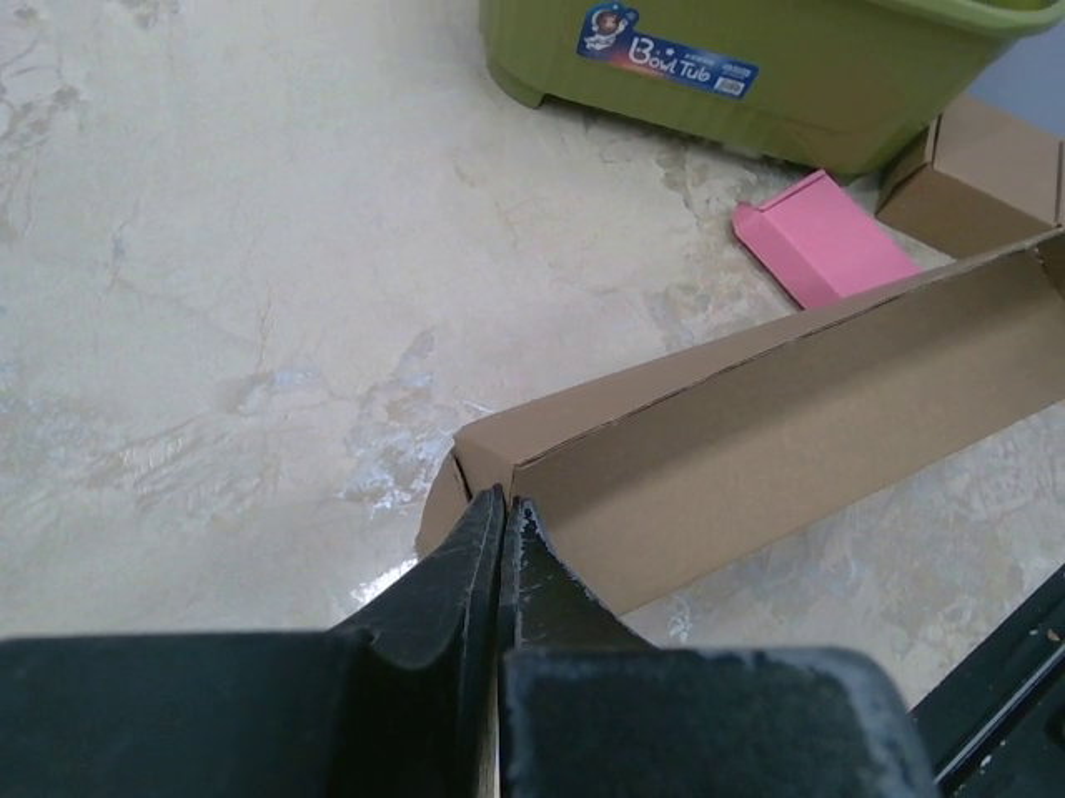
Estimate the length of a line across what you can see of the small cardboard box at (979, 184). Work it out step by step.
True span ≈ 11.7 cm
Endpoints: (947, 253), (1012, 117)
Span in pixels = √((1012 − 947)² + (253 − 117)²) = 151 px
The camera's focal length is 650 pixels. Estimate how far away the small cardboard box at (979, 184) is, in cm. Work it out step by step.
Depth = focal length × true span ÷ span in pixels = 650 × 11.7 ÷ 151 = 50.4 cm
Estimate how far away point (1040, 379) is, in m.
0.24
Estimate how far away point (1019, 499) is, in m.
0.44
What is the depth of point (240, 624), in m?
0.32
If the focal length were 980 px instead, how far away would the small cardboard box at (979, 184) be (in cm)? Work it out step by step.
Depth = focal length × true span ÷ span in pixels = 980 × 11.7 ÷ 151 = 75.9 cm
